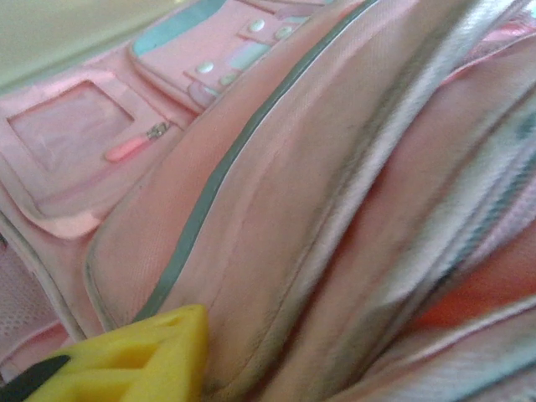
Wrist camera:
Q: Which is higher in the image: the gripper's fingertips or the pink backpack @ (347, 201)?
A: The pink backpack @ (347, 201).
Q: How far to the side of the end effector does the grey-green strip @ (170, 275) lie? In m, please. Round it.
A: Left by 0.03m.
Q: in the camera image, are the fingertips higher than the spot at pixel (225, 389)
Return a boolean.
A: True.
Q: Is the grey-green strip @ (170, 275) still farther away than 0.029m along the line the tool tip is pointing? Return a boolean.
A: False
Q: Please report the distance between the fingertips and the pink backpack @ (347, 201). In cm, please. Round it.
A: Around 4cm.
